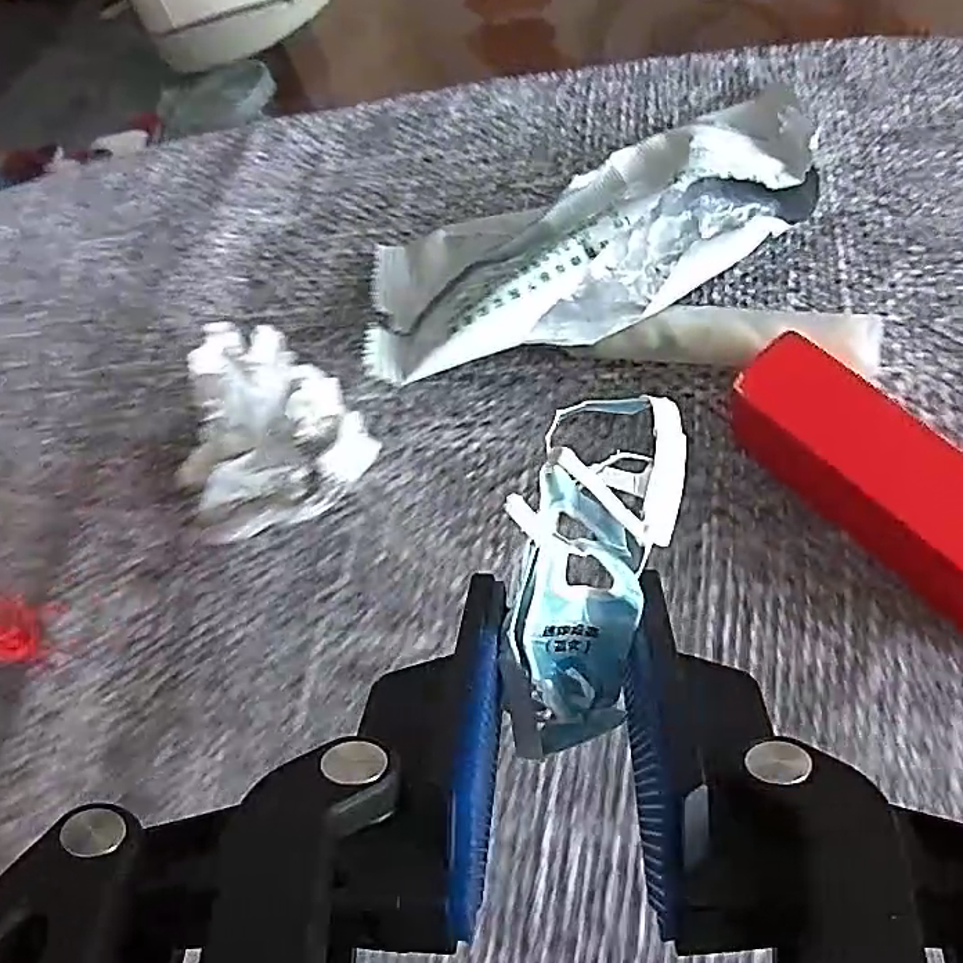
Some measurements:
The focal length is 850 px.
### How big is the torn white-and-grey wrapper located at [599, 255] along its longest side in centimeters? No need to be exact.
13

### Tell which is farther away: the red box located at [918, 511] or the crumpled blue face mask located at [579, 621].
red box

### Need depth of the crumpled white tissue located at [274, 435] from the camera. Measure in centimeters. No need to be exact.
18

